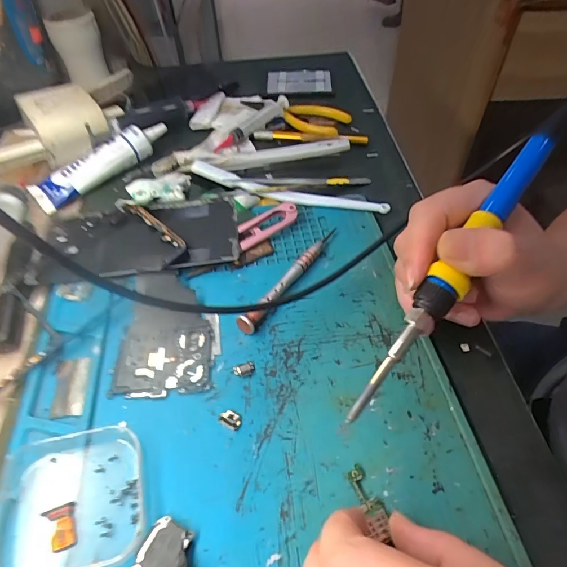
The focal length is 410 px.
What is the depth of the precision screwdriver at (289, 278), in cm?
29.3
